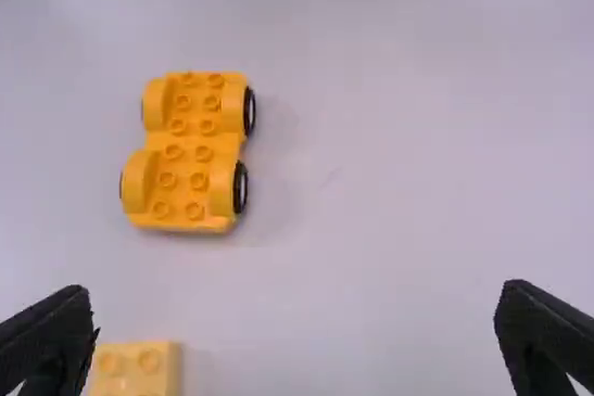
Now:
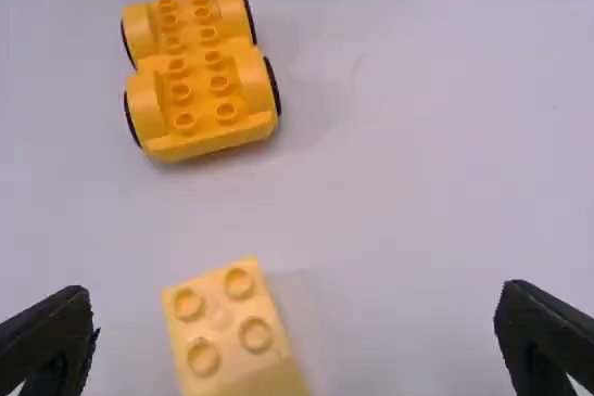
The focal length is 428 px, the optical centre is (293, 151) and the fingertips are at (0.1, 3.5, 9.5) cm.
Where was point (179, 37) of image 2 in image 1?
[184, 121]
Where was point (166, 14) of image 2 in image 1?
[182, 94]
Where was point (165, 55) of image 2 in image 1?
[169, 135]
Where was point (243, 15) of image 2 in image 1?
[240, 113]
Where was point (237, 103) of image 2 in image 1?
[202, 204]
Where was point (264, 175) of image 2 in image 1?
[216, 260]
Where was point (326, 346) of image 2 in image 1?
out of view
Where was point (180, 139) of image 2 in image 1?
[154, 220]
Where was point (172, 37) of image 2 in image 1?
[178, 119]
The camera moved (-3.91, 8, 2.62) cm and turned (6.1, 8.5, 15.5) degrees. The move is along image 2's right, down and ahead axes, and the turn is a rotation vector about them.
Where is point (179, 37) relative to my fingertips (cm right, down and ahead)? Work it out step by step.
In image 1: (184, 121)
Lens distortion: small
Corrected for the turn = (184, 121) rotated by (-6.1, -8.5, -15.5) degrees = (116, 206)
Parallax in y = 206 - 37 = 169 px
Pixels from centre = 206 - 151 = 55 px
Depth = (focal length * move down - pixels from centre * move ahead) / parallax = (428 * 8 - 55 * 2.62) / 169 = (3424 - 144.1) / 169 = 3279.9 / 169 = 19.4 cm
Right of the camera = (x - centre x) * depth / focal length = (179 - 293) * 19.4 / 428 = -5.2 cm
Down from the camera = (y - centre y) * depth / focal length = (37 - 151) * 19.4 / 428 = -5.2 cm
Offset = (right, down, depth) - fingertips = (-5.2, -5.2, 19.4) - (0.1, 3.5, 9.5) = (-5.3, -8.7, 9.9) cm
Is that point where the fingertips would close? no
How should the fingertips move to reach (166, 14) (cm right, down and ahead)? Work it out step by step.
In image 1: (182, 94)
Lens distortion: small
Corrected for the turn = (182, 94) rotated by (-6.1, -8.5, -15.5) degrees = (107, 180)
Parallax in y = 180 - 14 = 166 px
Pixels from centre = 180 - 151 = 29 px
Depth = (focal length * move down - pixels from centre * move ahead) / parallax = (428 * 8 - 29 * 2.62) / 166 = (3424 - 75.98) / 166 = 3348.02 / 166 = 20.2 cm
Right of the camera = (x - centre x) * depth / focal length = (166 - 293) * 20.2 / 428 = -6.0 cm
Down from the camera = (y - centre y) * depth / focal length = (14 - 151) * 20.2 / 428 = -6.5 cm
Offset = (right, down, depth) - fingertips = (-6.0, -6.5, 20.2) - (0.1, 3.5, 9.5) = (-6.1, -10.0, 10.7) cm
Is that point where the fingertips would close? no
